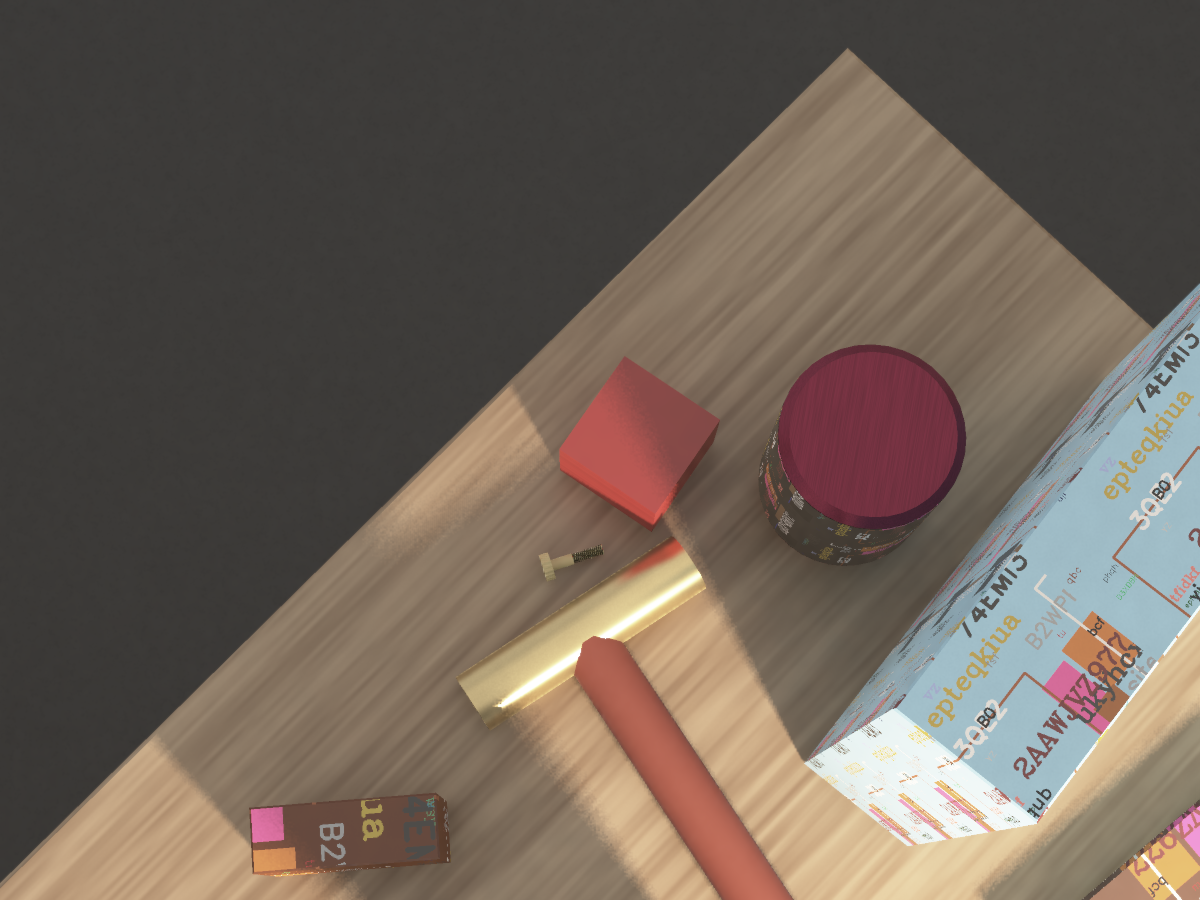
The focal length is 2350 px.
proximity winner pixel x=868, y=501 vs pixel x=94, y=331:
pixel x=868, y=501
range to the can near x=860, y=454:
919 mm
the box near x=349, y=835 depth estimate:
916 mm
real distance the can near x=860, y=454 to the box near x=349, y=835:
248 mm
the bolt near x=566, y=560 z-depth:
1012 mm
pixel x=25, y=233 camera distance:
2006 mm
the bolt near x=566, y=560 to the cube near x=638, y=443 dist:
66 mm
